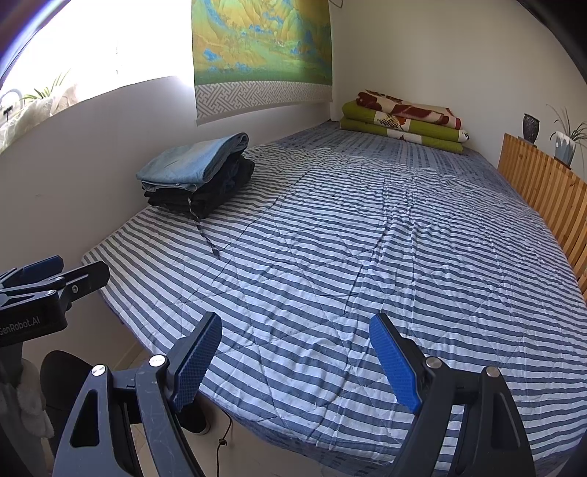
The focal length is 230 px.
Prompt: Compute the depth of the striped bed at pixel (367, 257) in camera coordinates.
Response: 382 mm.

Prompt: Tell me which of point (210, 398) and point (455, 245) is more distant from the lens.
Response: Point (455, 245).

